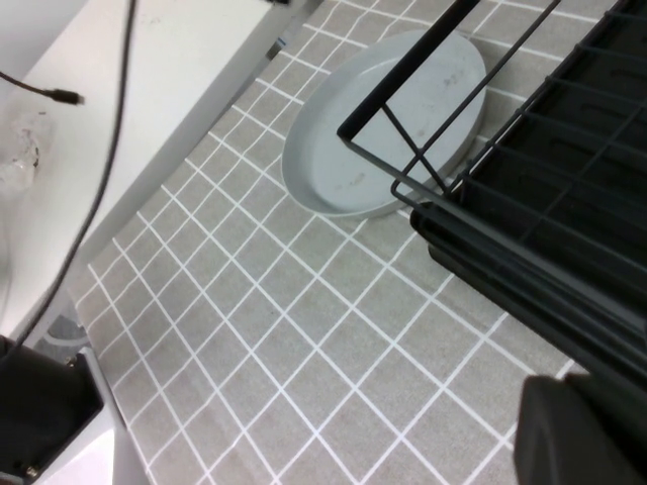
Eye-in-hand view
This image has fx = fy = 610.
Query: For this image, determine the depth of pixel (85,287). Reply in plain English.
Result: Roughly 0.653 meters from the viewpoint.
Query: From where this photo was taken, how far away is pixel (94,314)? Reply in plain English.
Result: Its depth is about 0.622 meters.
Query: Check if pixel (598,336) is closer to camera than the rack at pixel (546,202). Write 1 for yes and 0 for no.
Result: 1
Query: Which one is closer up, pixel (218,421) or pixel (145,219)? Reply in plain English.
Result: Pixel (218,421), I think.
Query: Pixel (613,55) or pixel (98,303): which one is nearer the camera? Reply in plain English.
Result: Pixel (613,55), I think.
